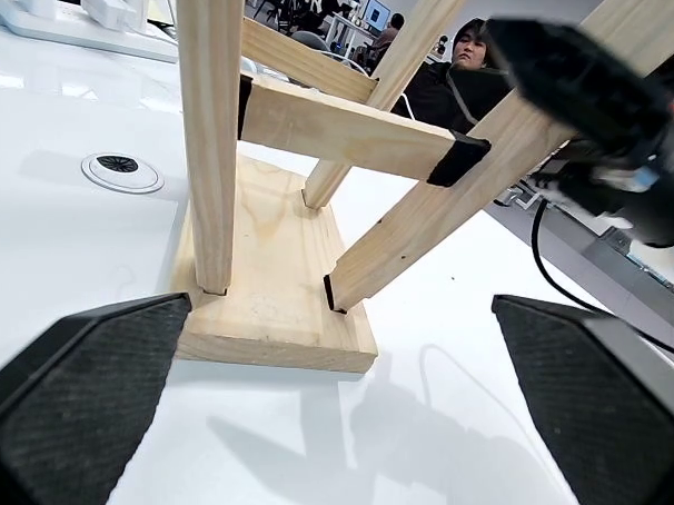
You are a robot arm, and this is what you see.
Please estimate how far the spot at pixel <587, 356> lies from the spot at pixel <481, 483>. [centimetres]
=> roughly 20.0 centimetres
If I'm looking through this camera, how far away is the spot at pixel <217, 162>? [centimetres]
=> roughly 13.8 centimetres
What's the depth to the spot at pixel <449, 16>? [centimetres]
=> roughly 23.4 centimetres
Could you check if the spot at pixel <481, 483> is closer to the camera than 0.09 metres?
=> no
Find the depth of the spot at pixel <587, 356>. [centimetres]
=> roughly 6.0 centimetres
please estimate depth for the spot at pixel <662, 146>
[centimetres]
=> roughly 14.9 centimetres
